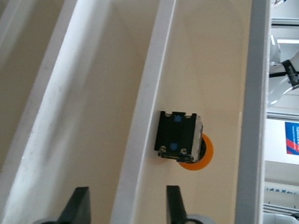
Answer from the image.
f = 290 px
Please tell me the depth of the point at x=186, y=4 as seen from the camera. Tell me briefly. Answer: I'd estimate 25 centimeters.
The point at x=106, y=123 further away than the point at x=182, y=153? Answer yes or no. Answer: yes
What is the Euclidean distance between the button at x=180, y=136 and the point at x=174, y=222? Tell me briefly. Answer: About 9 centimeters, straight-line.
